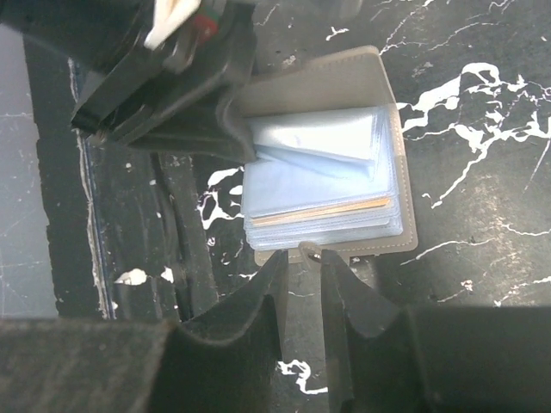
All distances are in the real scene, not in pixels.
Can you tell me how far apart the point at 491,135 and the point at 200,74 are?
16.7cm

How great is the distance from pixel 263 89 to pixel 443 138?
110 millimetres

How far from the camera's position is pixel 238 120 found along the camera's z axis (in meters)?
0.191

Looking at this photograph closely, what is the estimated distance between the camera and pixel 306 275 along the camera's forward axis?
243mm

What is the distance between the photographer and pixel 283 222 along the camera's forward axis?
0.223 m

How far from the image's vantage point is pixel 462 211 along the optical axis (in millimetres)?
208

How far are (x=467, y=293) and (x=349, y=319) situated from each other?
0.162 metres

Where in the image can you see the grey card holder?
(374, 72)

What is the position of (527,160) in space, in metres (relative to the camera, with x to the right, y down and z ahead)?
(0.141, -0.026, 0.197)

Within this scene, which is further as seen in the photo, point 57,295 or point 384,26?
point 57,295

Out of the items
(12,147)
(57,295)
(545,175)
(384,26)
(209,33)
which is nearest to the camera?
(209,33)

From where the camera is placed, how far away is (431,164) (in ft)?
0.714

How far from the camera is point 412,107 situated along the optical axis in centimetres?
22.6

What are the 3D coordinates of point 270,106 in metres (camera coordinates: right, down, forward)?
(-0.002, -0.058, 0.220)

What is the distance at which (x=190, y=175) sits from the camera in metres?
0.291

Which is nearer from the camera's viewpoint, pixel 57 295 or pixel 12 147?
pixel 57 295

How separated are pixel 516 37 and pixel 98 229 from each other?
330 mm

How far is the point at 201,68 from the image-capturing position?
0.134 metres
